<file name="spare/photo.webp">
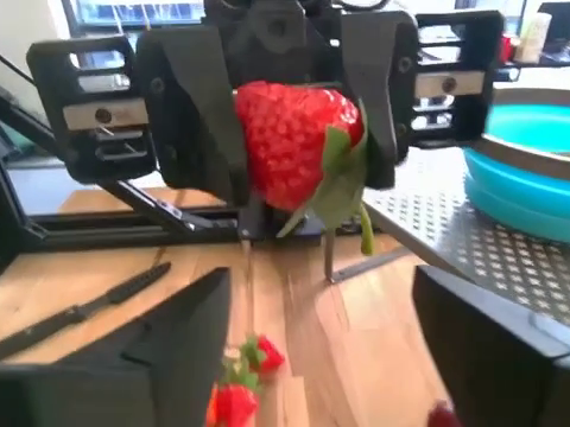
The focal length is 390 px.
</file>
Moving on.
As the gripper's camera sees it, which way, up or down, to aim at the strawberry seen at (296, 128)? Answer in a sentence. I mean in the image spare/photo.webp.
As shown by the wrist cam, the gripper reaches the strawberry seen at (296, 128) in aim by moving up.

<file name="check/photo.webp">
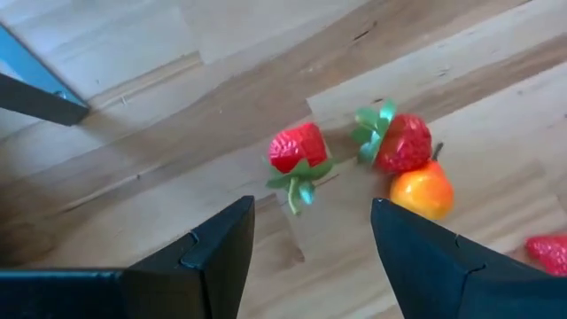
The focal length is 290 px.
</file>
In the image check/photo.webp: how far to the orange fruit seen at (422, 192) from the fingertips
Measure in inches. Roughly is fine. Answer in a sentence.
Measured from the fingertips, the orange fruit seen at (422, 192) is 3 inches away.

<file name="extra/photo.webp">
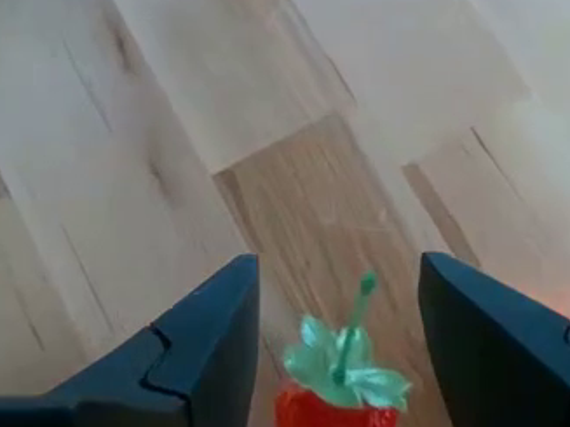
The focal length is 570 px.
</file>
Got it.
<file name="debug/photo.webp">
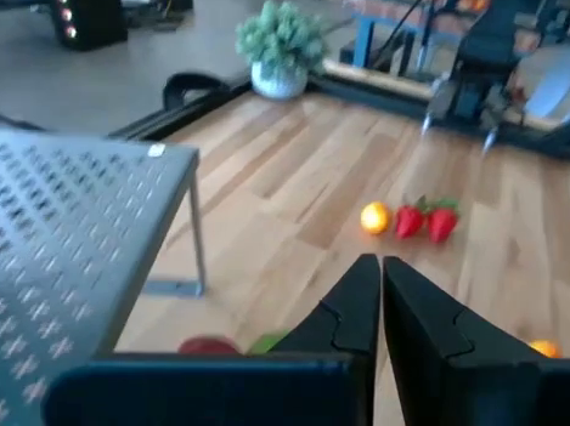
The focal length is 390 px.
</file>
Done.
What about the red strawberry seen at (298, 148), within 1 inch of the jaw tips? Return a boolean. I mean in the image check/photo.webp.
false

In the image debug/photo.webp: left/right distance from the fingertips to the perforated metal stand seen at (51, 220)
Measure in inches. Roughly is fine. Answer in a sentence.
The left/right displacement of the perforated metal stand seen at (51, 220) relative to the tool tip is 6 inches left.

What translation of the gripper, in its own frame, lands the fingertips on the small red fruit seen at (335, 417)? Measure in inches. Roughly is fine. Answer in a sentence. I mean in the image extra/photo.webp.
Along the gripper's own axes, the small red fruit seen at (335, 417) is offset from the fingertips by 0 inches left, 1 inch down and 0 inches back.

